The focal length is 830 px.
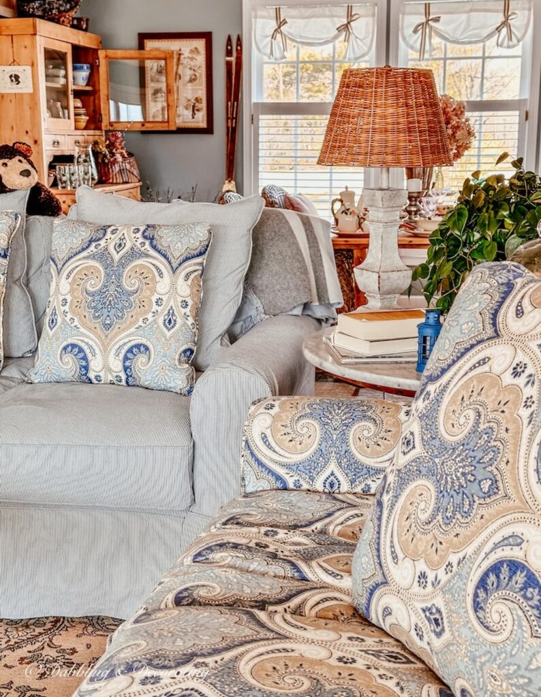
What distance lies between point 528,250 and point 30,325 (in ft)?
4.85

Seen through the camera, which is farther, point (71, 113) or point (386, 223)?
point (71, 113)

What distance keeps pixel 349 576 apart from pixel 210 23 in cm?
494

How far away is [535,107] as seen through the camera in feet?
17.3

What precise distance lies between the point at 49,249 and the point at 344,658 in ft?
6.20

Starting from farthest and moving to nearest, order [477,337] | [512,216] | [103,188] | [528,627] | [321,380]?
[103,188]
[321,380]
[512,216]
[477,337]
[528,627]

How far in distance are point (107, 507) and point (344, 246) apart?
7.41ft

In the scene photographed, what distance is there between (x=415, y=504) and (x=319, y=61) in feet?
15.9

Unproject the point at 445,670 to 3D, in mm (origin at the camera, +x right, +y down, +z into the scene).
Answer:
(191, 352, 908)

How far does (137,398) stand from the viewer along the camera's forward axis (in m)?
2.09

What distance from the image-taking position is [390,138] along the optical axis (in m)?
2.12

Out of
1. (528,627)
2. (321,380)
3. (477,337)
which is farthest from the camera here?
(321,380)

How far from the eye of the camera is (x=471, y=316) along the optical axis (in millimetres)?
1082

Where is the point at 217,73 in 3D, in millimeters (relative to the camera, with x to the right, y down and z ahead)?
(-350, -1828, 5504)

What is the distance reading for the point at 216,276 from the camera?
2.35 meters

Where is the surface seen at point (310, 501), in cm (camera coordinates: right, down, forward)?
(7, 27, 146)

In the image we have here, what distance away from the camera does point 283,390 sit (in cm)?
208

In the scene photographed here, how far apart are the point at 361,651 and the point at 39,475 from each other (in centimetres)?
117

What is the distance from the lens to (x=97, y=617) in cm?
206

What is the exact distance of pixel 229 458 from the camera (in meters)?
1.93

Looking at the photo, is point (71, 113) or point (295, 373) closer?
point (295, 373)

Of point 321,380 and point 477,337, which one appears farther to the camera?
point 321,380

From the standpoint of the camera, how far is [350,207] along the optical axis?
4.09 metres
